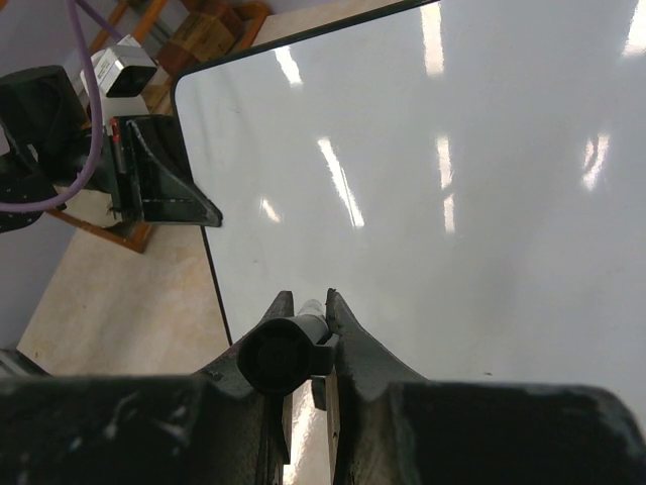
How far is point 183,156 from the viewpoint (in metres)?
0.386

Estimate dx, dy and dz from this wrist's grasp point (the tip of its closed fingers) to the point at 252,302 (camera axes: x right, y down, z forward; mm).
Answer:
(-67, 37, 250)

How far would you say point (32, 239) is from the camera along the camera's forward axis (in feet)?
2.410

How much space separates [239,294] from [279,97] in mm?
196

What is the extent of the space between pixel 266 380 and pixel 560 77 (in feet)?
0.809

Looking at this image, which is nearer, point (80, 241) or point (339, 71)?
point (339, 71)

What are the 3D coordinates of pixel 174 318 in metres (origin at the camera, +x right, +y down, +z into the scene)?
(-0.204, 0.100, 0.540)

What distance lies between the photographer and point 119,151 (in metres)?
0.357

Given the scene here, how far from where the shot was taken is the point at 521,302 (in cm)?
26.6

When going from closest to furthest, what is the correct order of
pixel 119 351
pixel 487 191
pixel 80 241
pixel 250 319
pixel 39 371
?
pixel 487 191 < pixel 250 319 < pixel 119 351 < pixel 39 371 < pixel 80 241

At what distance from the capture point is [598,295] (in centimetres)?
24.2

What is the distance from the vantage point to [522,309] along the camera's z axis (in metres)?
0.267

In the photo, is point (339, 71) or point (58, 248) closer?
point (339, 71)

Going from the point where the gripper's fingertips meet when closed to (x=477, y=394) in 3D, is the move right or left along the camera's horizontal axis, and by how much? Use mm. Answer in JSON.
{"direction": "right", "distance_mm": 17}

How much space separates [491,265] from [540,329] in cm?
5.3

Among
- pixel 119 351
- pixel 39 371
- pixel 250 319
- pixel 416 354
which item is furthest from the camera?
pixel 39 371

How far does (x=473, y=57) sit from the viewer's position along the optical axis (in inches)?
9.65

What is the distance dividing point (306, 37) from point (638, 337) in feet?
0.970

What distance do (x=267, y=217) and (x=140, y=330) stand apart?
328mm

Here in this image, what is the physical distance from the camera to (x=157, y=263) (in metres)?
0.601

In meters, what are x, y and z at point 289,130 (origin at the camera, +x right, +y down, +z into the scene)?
(-0.028, -0.096, 0.332)

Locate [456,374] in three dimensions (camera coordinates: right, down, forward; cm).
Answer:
(10.3, 9.9, 30.3)

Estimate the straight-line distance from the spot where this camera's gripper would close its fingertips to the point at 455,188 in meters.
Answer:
0.168

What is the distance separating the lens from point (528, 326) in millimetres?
268

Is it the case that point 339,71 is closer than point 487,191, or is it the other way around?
point 487,191

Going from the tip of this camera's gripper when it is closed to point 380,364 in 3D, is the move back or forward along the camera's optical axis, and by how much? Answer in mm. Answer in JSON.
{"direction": "back", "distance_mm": 64}

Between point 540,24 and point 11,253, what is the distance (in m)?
0.860
